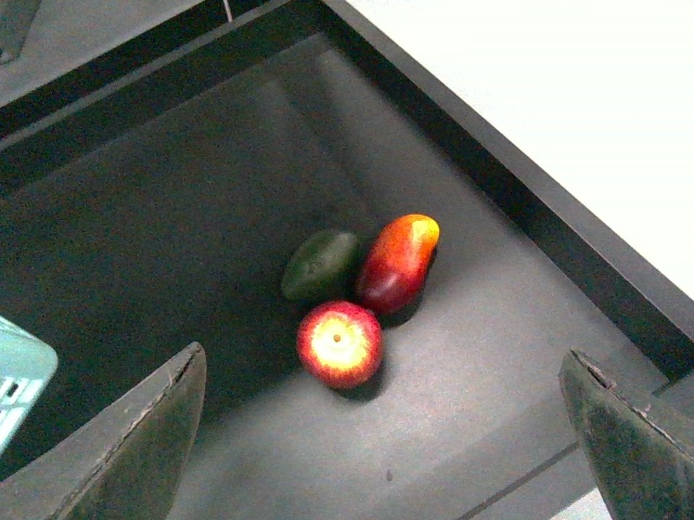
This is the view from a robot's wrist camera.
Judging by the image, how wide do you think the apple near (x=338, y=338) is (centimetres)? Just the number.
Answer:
7.5
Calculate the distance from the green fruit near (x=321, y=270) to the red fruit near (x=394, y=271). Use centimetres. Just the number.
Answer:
7.7
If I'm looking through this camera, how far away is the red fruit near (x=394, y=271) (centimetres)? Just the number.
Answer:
41.5
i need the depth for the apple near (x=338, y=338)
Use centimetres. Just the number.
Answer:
38.1
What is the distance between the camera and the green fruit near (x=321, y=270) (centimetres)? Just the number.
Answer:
44.5
